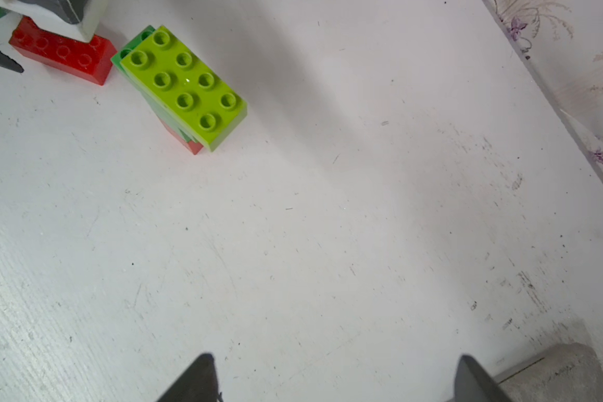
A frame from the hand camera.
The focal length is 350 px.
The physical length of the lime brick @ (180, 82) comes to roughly 3 inches.
